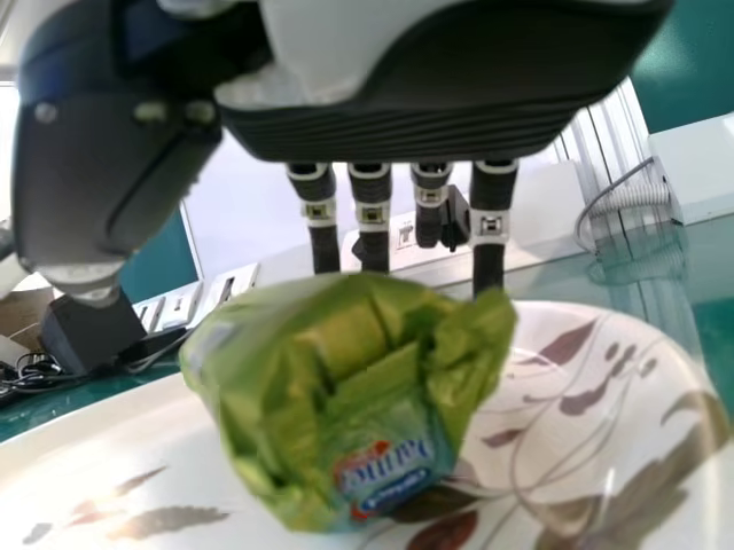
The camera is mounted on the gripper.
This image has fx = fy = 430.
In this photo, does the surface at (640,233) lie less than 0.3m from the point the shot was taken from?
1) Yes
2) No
2

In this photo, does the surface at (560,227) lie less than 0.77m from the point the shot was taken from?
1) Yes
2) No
1

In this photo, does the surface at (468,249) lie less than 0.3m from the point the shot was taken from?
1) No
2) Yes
1

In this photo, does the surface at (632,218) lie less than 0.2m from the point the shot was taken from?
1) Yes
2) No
2

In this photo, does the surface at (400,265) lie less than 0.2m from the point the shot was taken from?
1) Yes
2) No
2

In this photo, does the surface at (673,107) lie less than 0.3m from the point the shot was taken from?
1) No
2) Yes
1

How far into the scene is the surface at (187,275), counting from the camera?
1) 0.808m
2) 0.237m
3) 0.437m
1

